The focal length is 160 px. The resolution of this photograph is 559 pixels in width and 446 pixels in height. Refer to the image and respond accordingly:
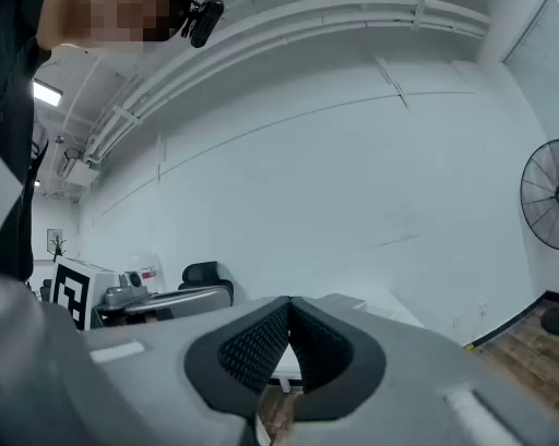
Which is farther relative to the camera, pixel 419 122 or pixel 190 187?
pixel 190 187

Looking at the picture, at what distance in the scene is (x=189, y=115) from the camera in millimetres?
1541

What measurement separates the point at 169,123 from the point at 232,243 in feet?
5.64

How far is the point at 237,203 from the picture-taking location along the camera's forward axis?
1266mm

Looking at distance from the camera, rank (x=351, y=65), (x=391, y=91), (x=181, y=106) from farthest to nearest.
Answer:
(x=181, y=106) → (x=351, y=65) → (x=391, y=91)

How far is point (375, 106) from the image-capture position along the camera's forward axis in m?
0.97

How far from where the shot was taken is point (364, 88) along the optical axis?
1.00 metres

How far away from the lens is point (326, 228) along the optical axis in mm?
1053

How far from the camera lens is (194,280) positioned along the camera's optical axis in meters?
1.24

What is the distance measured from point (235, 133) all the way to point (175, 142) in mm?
816

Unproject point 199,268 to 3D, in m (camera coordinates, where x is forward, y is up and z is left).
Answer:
(1.260, -0.371, 0.649)

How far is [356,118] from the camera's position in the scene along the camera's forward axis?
3.318 ft

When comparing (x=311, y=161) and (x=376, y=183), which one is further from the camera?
(x=311, y=161)

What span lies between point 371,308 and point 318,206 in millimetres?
683

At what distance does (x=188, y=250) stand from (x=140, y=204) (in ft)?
3.41

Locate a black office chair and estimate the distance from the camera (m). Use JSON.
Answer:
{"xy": [203, 273], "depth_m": 1.247}

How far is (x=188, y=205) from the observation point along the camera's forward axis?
4.700 ft

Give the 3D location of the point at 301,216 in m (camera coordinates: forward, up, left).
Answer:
(1.108, 0.044, -0.151)
